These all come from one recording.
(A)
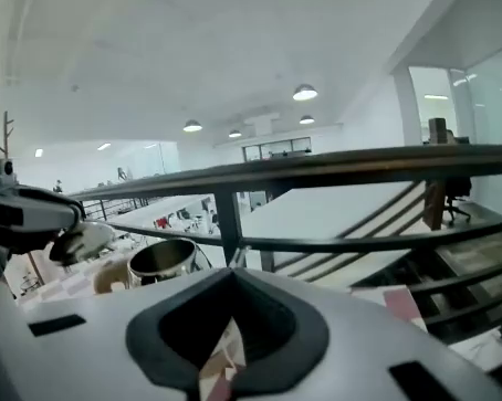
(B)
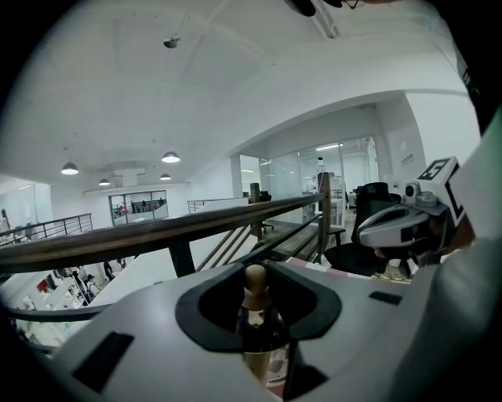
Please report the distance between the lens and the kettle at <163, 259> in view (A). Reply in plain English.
The photo places the kettle at <163, 259> in view (A) at a depth of 0.8 feet.

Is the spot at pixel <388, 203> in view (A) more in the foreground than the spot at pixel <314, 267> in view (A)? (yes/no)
yes

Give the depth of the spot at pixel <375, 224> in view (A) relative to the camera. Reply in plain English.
The z-distance from the camera to the spot at pixel <375, 224> in view (A) is 5.4 feet.

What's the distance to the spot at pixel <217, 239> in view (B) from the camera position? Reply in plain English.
The distance between the camera and the spot at pixel <217, 239> in view (B) comes out to 6.5 feet.

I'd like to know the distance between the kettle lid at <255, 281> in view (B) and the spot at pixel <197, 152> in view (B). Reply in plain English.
The 3D distance between the kettle lid at <255, 281> in view (B) and the spot at pixel <197, 152> in view (B) comes to 15.7 feet.

